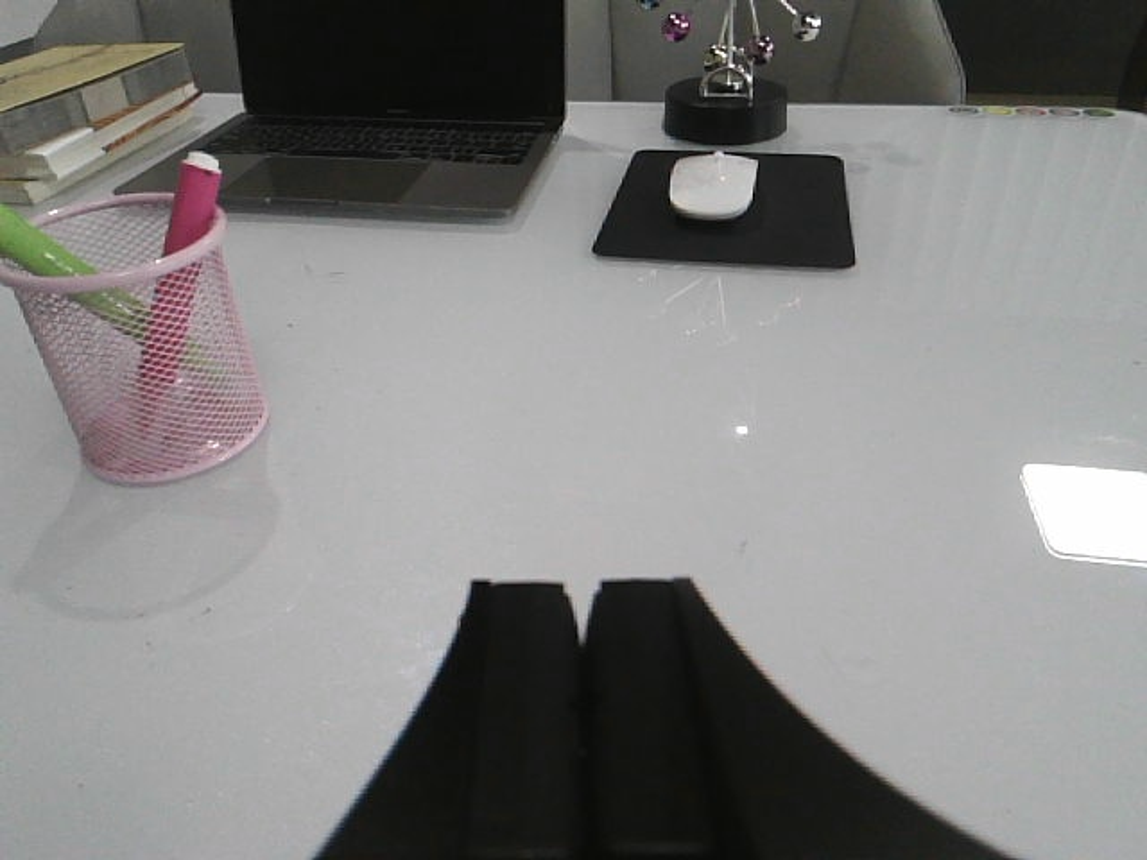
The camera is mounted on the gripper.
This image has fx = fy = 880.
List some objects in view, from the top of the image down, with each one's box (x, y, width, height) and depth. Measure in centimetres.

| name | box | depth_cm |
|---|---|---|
| laptop | [116, 0, 450, 219] | 79.7 |
| gray chair | [608, 0, 356, 104] | 90.4 |
| desk ornament with balls | [661, 0, 162, 145] | 73.6 |
| book | [0, 43, 194, 111] | 66.2 |
| book | [0, 84, 199, 95] | 68.0 |
| book | [0, 102, 194, 102] | 66.1 |
| black mouse pad | [593, 150, 262, 119] | 61.2 |
| white computer mouse | [668, 150, 90, 70] | 60.2 |
| pink marker | [140, 152, 80, 244] | 36.9 |
| pink mesh pen holder | [0, 194, 267, 290] | 35.9 |
| green marker | [0, 204, 149, 138] | 34.8 |

